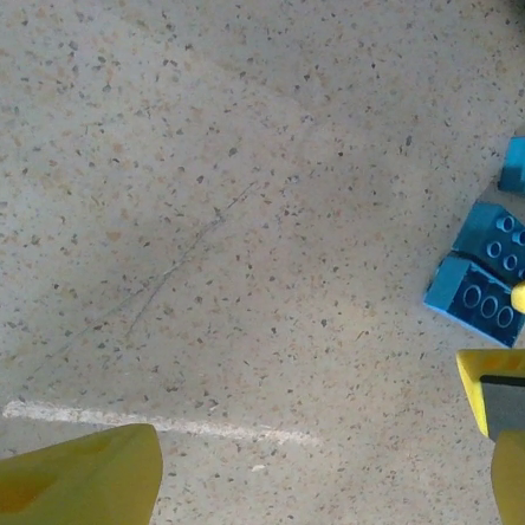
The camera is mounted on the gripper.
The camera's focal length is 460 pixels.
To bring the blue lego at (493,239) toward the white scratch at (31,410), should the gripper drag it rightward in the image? no
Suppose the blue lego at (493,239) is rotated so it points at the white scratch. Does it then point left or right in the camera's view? left
